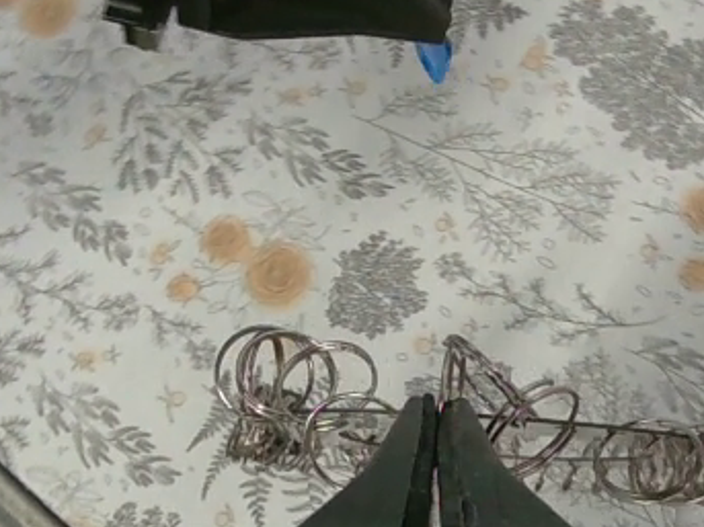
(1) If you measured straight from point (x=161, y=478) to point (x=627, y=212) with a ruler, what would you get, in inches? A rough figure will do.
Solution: Approximately 12 in
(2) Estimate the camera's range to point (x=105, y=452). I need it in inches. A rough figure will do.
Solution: Approximately 18 in
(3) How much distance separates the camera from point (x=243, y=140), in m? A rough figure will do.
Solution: Approximately 0.51 m
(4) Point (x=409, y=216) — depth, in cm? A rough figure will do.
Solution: Approximately 47 cm
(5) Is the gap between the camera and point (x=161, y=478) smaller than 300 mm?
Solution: No
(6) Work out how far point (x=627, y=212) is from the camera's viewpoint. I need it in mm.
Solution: Approximately 444 mm
